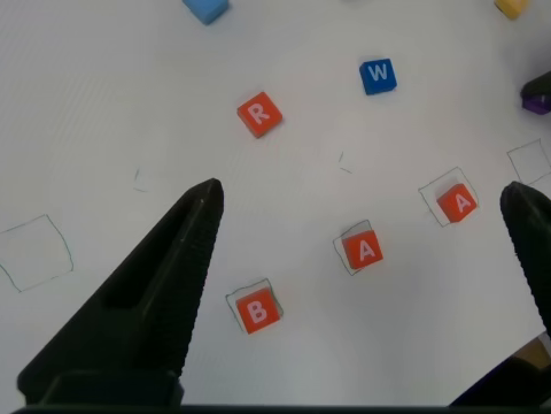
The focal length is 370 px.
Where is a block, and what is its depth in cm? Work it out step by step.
Pixel: (377, 69)
Endpoints: (363, 80), (393, 72)
Apparent size = √((393 - 363)² + (80 - 72)²) = 31 px
Actual size ≈ 3.2 cm
Distance = focal length × actual size / apparent size = 370 × 3.2 / 31 = 38.2 cm
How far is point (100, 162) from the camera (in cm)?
30.9
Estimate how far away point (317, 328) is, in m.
0.345
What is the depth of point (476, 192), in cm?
40.5
